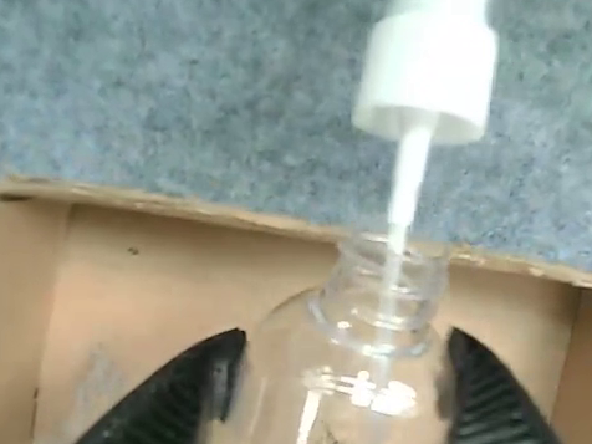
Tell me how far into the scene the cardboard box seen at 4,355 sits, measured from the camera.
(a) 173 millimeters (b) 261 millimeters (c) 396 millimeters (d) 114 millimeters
d

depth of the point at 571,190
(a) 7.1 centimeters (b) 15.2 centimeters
b

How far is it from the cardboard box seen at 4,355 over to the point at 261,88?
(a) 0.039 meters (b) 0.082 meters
b

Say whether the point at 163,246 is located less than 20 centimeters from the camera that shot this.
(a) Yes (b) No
a

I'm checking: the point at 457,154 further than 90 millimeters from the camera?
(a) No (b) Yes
b

